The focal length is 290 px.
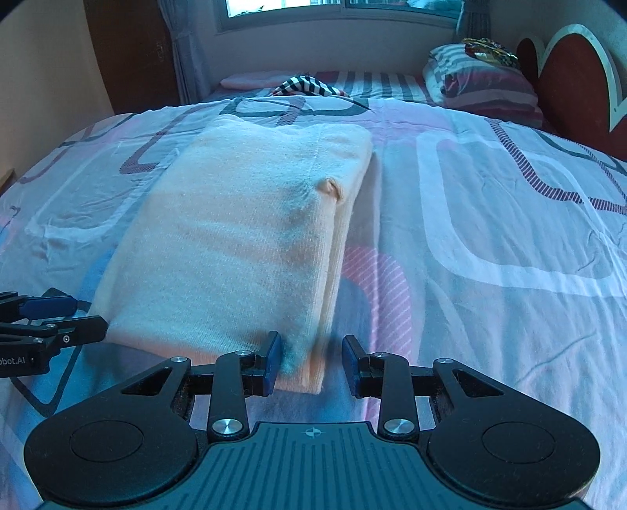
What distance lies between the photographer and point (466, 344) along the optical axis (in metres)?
0.156

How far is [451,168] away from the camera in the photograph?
0.276 m

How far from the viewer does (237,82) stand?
143.0 centimetres

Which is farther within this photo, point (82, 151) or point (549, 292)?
point (82, 151)

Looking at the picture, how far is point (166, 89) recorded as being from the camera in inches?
67.11

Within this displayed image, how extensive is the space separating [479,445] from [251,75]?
197.8 centimetres

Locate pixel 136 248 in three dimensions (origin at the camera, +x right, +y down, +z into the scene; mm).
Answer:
(-134, -17, 193)

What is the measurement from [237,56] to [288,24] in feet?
1.360

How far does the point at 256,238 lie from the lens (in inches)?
7.40

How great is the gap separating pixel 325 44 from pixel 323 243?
74.20 inches

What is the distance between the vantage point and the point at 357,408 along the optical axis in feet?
0.456

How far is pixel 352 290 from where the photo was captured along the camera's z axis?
0.186 m

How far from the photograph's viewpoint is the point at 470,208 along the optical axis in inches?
9.21

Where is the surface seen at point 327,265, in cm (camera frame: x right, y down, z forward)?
(0.8, -0.3, 16.8)

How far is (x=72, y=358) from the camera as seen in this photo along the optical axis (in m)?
0.161

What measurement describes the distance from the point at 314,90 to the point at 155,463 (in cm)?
98.8

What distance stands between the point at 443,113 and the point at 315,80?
0.673m

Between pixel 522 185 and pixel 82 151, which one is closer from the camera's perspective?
pixel 522 185

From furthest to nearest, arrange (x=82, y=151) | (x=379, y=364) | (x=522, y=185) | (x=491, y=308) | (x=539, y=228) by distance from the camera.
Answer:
1. (x=82, y=151)
2. (x=522, y=185)
3. (x=539, y=228)
4. (x=491, y=308)
5. (x=379, y=364)

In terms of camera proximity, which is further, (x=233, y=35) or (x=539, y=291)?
(x=233, y=35)

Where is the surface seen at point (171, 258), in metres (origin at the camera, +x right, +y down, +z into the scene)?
(-0.098, -0.009, 0.185)

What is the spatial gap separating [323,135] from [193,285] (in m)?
0.195

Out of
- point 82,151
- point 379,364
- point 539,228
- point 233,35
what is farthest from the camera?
point 233,35
